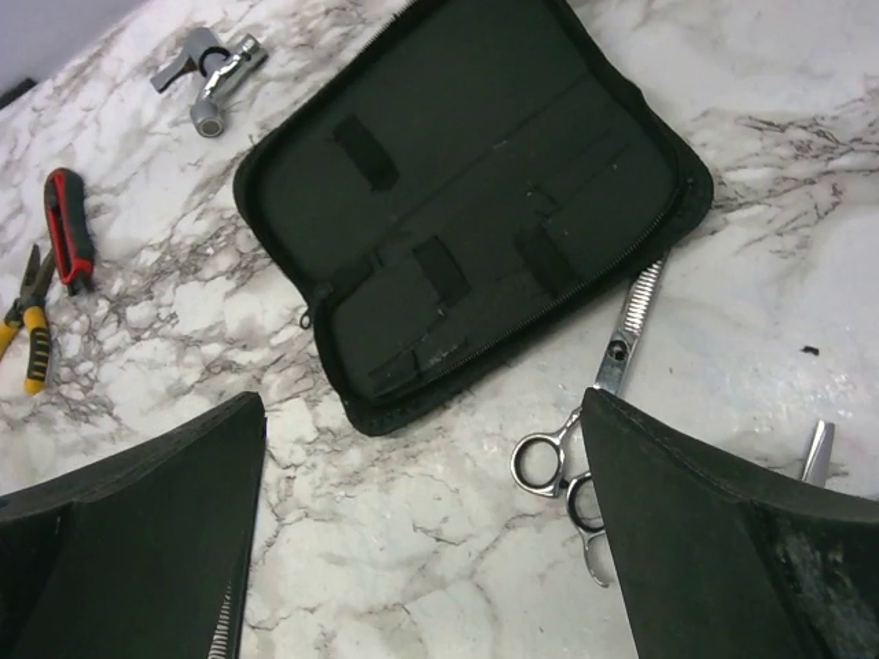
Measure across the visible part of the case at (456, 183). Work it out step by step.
Physical size ≈ 21.0 cm
Opposite edges: (297, 287), (623, 75)
Size in the image = √((623 - 297)² + (287 - 75)²) = 389 px
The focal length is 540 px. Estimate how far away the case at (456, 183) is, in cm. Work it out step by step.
Depth = focal length × physical size / size in the image = 540 × 21.0 / 389 = 29.2 cm
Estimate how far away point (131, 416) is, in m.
0.40
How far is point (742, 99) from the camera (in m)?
0.24
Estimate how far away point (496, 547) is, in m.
0.25
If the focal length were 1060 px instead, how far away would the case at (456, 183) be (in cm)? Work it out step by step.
Depth = focal length × physical size / size in the image = 1060 × 21.0 / 389 = 57.2 cm
